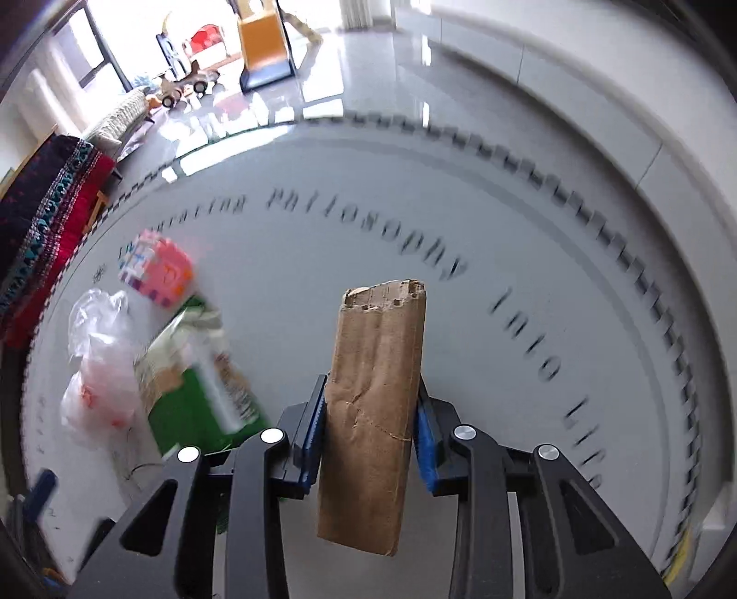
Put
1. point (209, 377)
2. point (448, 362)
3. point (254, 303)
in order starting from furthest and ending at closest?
1. point (254, 303)
2. point (448, 362)
3. point (209, 377)

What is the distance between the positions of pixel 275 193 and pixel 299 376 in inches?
5.37

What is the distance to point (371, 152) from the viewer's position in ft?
0.649

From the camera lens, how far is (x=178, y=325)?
4.26 inches

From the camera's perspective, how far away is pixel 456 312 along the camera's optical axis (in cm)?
14.2

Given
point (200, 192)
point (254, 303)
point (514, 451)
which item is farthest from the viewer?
point (200, 192)

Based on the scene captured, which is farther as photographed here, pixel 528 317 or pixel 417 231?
pixel 417 231

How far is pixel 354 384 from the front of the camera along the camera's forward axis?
0.095 metres

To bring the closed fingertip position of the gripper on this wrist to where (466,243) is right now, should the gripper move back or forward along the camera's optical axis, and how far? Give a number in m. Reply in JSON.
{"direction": "forward", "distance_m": 0.028}

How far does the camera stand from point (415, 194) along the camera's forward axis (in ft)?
0.576

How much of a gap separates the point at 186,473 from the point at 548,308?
6.90 inches

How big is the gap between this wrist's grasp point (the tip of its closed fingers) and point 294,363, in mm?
42

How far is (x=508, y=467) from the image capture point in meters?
0.063

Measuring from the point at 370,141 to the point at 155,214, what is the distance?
0.216m

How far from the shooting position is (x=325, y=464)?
0.088m

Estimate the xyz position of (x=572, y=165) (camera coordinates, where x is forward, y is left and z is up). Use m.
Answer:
(0.181, -0.183, 0.131)

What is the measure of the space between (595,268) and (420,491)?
0.560 ft

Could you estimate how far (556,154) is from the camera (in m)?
0.187

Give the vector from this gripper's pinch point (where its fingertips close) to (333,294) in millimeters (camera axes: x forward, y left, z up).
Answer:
(23, 21, 45)

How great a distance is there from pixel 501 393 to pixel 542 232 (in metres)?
0.109

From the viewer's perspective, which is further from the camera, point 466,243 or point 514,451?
point 466,243

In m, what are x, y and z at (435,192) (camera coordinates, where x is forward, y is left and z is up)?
(0.174, -0.044, 0.079)

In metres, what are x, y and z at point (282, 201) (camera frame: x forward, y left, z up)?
(0.186, 0.063, 0.079)

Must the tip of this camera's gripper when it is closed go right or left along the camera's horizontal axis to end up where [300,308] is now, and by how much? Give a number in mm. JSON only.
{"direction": "left", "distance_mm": 39}

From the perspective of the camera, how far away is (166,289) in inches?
5.91

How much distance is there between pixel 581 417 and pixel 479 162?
0.614 feet

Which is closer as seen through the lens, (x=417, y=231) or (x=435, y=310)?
(x=435, y=310)
